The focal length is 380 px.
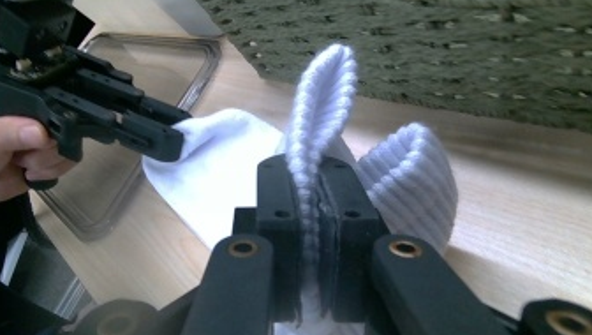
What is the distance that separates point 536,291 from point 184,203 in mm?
186

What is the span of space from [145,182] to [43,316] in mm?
358

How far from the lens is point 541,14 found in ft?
0.41

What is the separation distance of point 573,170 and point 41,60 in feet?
0.98

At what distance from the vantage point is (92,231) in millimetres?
293

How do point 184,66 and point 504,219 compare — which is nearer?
point 504,219

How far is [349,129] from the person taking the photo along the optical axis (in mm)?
223

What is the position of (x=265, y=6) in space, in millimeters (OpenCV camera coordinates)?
(-16, -85, 199)

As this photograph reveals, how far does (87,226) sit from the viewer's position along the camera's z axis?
301 millimetres

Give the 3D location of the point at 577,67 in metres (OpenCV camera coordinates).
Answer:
(0.095, -0.034, 0.136)

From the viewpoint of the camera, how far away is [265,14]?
0.21m

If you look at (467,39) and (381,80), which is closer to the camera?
(467,39)

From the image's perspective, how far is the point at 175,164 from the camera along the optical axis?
0.25 meters

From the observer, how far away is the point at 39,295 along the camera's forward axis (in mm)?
1287

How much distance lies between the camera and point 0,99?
0.22 m

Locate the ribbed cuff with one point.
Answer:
[326,76]

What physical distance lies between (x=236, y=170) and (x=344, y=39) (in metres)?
0.10
